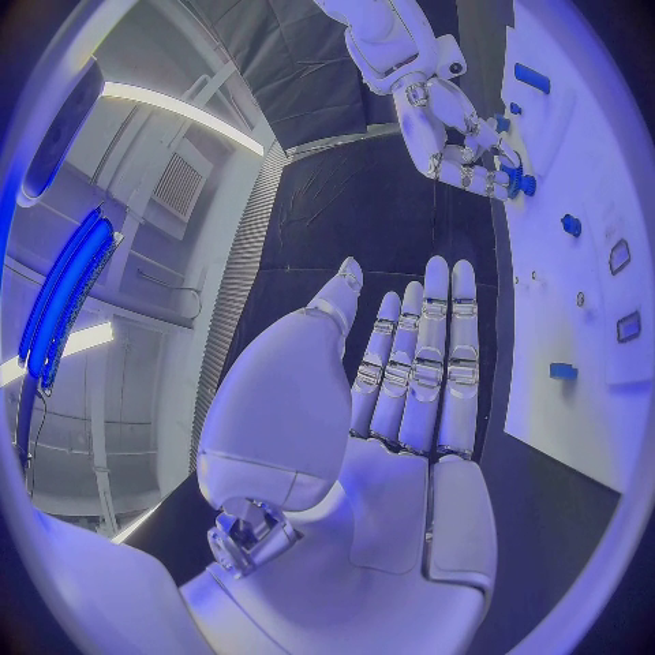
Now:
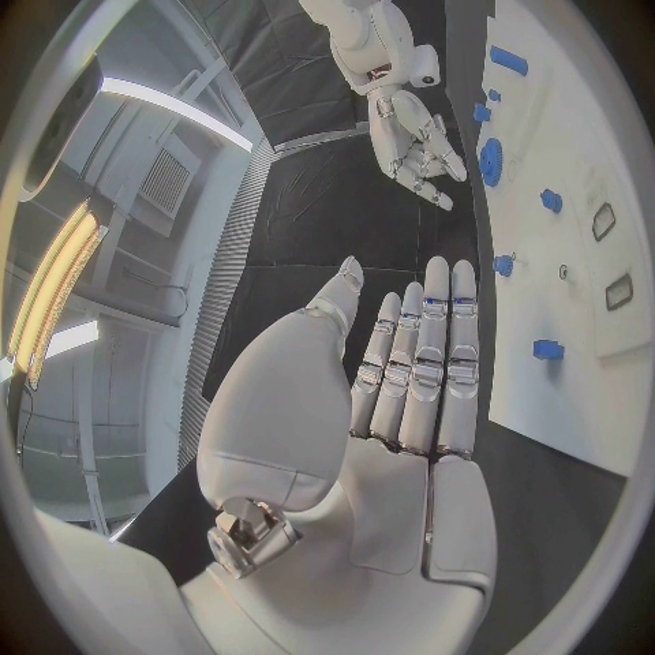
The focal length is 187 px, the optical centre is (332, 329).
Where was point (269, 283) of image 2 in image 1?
[283, 287]
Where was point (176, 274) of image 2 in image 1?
[190, 277]
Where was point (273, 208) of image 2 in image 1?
[286, 211]
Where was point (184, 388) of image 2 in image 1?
[198, 388]
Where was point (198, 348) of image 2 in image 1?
[211, 349]
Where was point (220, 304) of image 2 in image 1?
[234, 307]
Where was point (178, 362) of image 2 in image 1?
[191, 363]
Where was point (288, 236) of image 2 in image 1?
[302, 240]
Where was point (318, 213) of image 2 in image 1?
[332, 217]
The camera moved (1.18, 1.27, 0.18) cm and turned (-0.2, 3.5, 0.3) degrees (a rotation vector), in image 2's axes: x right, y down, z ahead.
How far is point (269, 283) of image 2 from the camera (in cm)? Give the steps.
Match in image 1: (283, 287)
Lens distortion: too large to triangulate
Depth ≈ 89.3 cm
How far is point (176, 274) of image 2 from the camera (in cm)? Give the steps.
Match in image 1: (190, 277)
Lens distortion: too large to triangulate
Depth ≈ 130.0 cm
